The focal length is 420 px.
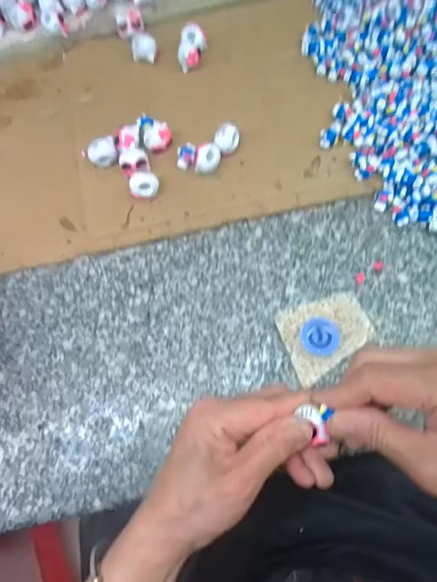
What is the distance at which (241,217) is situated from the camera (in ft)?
1.249

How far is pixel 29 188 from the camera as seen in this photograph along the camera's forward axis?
392mm

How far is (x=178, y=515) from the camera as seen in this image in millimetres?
235

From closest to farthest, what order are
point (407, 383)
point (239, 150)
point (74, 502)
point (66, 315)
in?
point (407, 383)
point (74, 502)
point (66, 315)
point (239, 150)

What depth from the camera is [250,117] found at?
410 millimetres

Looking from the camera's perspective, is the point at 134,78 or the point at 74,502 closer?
the point at 74,502

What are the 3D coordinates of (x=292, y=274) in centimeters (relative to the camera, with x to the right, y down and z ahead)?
(6.4, -1.5, 36.7)

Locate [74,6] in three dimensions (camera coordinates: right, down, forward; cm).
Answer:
(-14.7, -28.9, 42.7)

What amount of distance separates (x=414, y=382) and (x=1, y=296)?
335 mm

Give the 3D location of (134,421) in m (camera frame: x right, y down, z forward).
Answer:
(-0.067, 0.104, 0.336)

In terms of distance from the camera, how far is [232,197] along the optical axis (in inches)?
15.13

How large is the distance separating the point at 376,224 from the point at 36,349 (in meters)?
0.317

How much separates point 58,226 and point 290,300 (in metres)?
0.219

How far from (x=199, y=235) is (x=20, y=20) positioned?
0.954ft

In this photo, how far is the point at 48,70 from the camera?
43.1 centimetres

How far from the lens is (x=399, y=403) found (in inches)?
8.30

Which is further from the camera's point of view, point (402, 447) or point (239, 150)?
point (239, 150)

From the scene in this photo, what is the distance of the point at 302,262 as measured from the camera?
0.369 m

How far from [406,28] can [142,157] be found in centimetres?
28.1

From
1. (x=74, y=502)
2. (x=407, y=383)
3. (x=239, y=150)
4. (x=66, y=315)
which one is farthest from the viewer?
(x=239, y=150)

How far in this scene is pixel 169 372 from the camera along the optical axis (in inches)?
13.63

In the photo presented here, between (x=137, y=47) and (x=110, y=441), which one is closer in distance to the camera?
(x=110, y=441)

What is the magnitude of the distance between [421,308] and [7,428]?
35.5 cm
